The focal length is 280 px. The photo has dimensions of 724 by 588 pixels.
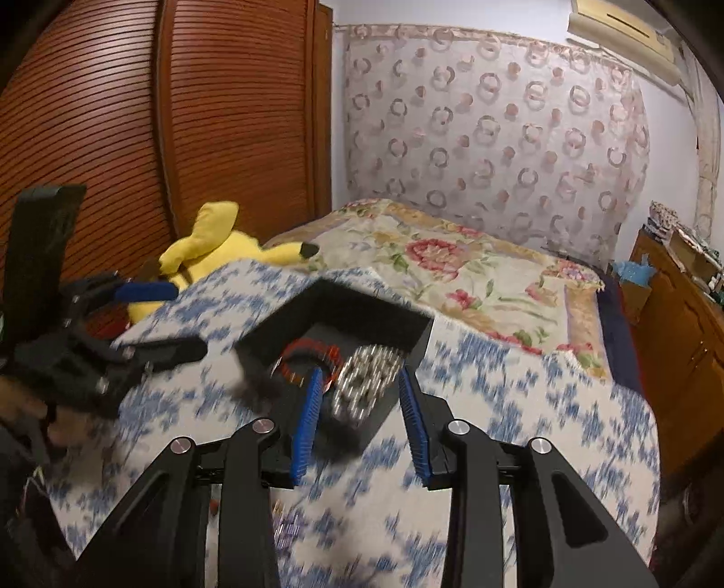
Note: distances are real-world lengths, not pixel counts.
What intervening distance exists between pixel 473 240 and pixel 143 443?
4.283ft

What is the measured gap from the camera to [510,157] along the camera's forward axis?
1.490 m

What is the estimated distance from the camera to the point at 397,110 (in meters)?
1.672

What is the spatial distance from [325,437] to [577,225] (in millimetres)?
2082

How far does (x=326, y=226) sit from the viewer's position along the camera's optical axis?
45.58 inches

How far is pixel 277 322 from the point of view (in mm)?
254

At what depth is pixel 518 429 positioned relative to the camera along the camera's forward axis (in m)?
0.205

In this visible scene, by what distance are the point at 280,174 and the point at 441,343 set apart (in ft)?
3.526

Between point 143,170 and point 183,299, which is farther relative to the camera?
point 143,170

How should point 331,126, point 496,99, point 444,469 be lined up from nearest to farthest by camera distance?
1. point 444,469
2. point 496,99
3. point 331,126

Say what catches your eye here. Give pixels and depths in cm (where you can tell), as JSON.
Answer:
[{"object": "red bead bracelet", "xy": [312, 358]}, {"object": "black open box", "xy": [362, 317], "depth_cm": 28.6}, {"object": "slatted wooden door", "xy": [136, 113]}, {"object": "yellow plush toy", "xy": [213, 244], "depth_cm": 60.9}]

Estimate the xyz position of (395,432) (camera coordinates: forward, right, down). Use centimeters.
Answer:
(21.5, 2.9, 10.6)

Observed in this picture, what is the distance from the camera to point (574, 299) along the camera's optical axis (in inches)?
33.11

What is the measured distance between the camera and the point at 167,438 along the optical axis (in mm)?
190

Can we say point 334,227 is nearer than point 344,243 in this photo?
No

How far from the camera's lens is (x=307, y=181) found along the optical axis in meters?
1.235

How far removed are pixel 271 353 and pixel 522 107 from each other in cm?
202.4

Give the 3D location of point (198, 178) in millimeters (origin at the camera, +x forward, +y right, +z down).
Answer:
(738, -533, -417)
